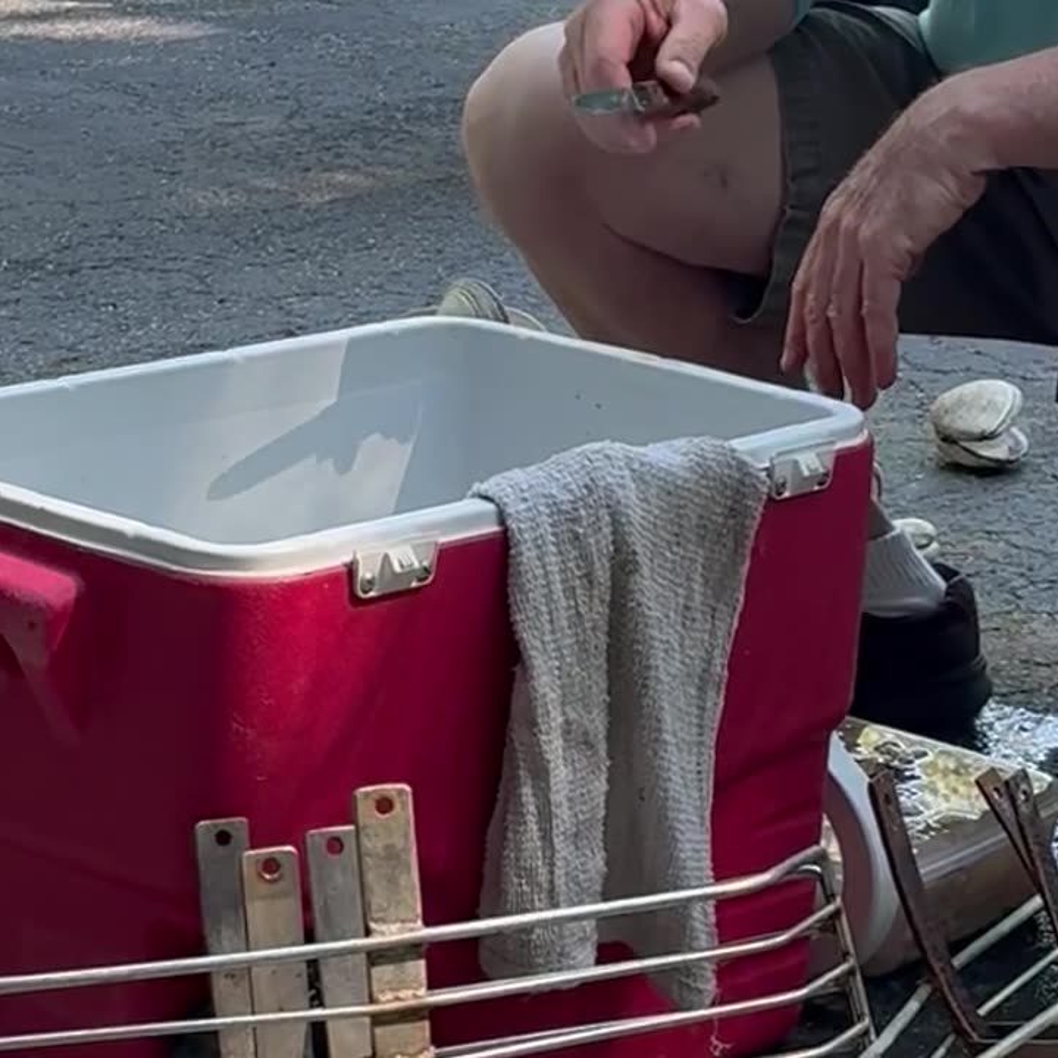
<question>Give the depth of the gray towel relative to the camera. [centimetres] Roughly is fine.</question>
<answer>215</answer>
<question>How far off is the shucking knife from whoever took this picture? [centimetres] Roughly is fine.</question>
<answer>259</answer>
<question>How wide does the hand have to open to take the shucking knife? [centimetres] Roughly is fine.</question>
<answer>2</answer>
